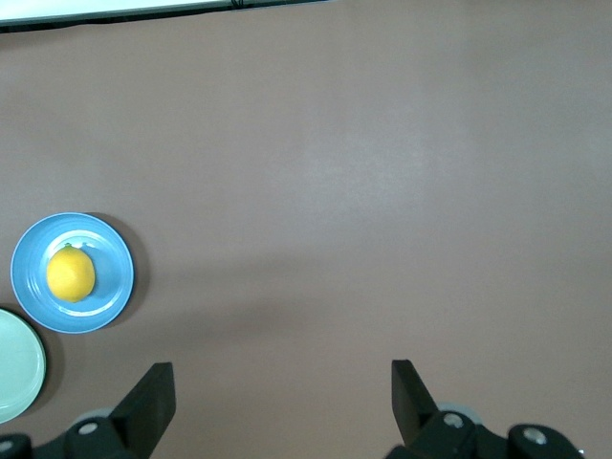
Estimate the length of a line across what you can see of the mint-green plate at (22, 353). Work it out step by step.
Actual size: about 15.0 cm
Edges: (22, 320), (22, 412)
Size in the image = 412 - 320 = 92 px
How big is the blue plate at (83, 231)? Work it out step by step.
Actual size: about 19.4 cm
Edges: (10, 273), (133, 273)
Size in the image = 133 - 10 = 123 px
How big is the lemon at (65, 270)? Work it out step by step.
Actual size: about 7.5 cm
Edges: (52, 257), (88, 293)
Size in the image = sqrt((88 - 52)^2 + (293 - 257)^2) = 51 px
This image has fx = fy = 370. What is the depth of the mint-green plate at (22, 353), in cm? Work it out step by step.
Depth = focal length * actual size / size in the image = 370 * 15.0 / 92 = 60.3 cm
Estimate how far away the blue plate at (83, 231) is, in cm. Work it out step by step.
Depth = focal length * actual size / size in the image = 370 * 19.4 / 123 = 58.4 cm
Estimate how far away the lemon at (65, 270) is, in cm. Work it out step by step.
Depth = focal length * actual size / size in the image = 370 * 7.5 / 51 = 54.4 cm
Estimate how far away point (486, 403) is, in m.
0.63
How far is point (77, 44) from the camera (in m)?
0.60
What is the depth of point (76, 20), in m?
0.60
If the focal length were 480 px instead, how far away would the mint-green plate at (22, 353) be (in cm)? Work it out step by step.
Depth = focal length * actual size / size in the image = 480 * 15.0 / 92 = 78.3 cm
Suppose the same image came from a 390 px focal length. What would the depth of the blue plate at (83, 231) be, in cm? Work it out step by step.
Depth = focal length * actual size / size in the image = 390 * 19.4 / 123 = 61.5 cm
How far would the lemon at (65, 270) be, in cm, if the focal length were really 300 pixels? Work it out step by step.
Depth = focal length * actual size / size in the image = 300 * 7.5 / 51 = 44.1 cm
